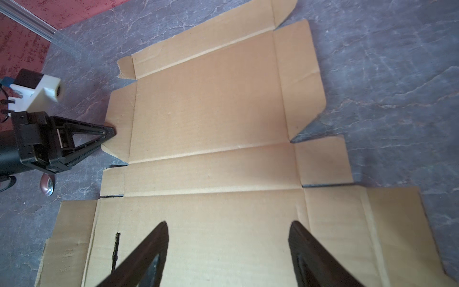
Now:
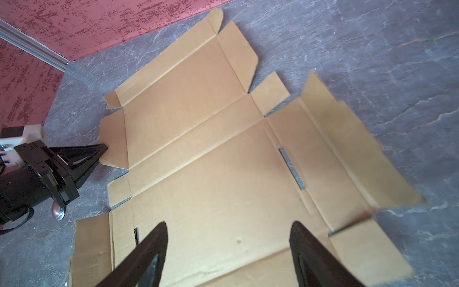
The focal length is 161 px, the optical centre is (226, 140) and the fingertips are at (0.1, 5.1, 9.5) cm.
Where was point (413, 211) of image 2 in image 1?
[431, 192]
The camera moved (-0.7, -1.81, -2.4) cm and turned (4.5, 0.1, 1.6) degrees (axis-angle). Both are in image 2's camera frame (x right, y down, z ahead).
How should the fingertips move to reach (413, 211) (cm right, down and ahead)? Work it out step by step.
Same point in image 1: (431, 192)
Lens distortion: small
Corrected for the turn = (431, 192) rotated by (-4.5, -0.1, -1.6) degrees = (438, 200)
Shift in x = 438 - 413 = 25 px
Pixels from centre = 438 - 226 = 212 px
Depth = (focal length * move right - pixels from centre * move ahead) / shift = (161 * (-0.7) - 212 * (-2.4)) / 25 = (-112.7 - (-508.8)) / 25 = 396.1 / 25 = 15.8 cm
Right of the camera ≈ 18.4 cm
Down from the camera ≈ 6.5 cm
Offset = (right, down, depth) - fingertips = (18.4, 6.5, 15.8) - (0.1, 5.1, 9.5) = (18.3, 1.4, 6.3) cm
If I closed now, would that point be between the fingertips? no
